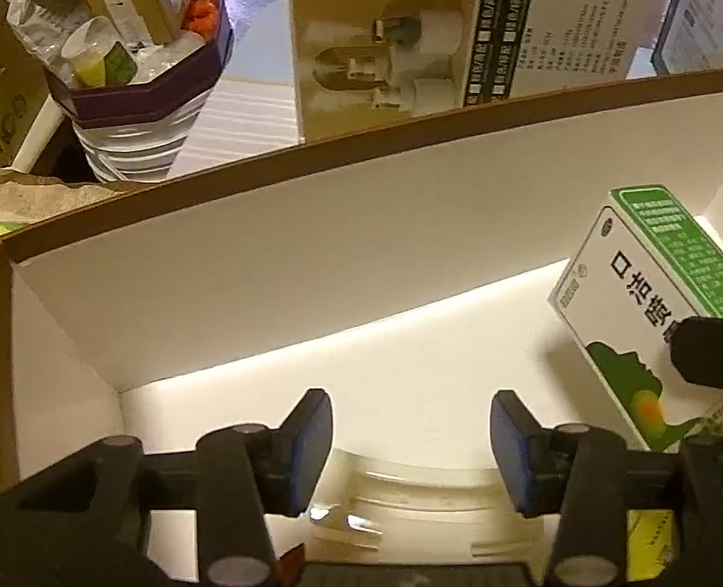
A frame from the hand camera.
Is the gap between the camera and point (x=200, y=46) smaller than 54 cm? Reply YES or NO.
NO.
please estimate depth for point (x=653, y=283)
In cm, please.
16.5 cm.
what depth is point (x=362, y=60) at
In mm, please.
280 mm.
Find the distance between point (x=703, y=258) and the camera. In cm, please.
16.1 cm.
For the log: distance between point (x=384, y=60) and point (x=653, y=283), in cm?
18.0 cm.
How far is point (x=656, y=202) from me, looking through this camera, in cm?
17.7 cm.
